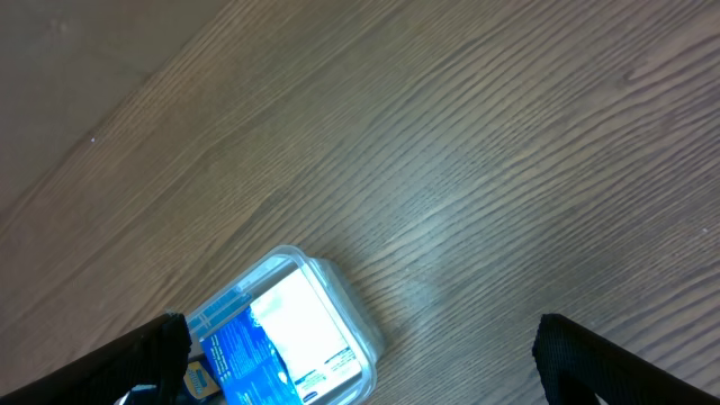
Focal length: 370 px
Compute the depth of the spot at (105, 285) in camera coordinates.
It's 47.6 cm away.
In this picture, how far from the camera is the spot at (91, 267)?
48.6 cm from the camera.
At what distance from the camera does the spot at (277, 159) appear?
About 42.1 cm from the camera.
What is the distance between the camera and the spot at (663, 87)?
31.4 cm from the camera.
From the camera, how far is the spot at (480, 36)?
It's 36.7 cm away.
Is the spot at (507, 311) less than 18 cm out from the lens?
no
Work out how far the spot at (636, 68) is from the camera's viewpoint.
It's 32.1 cm away.
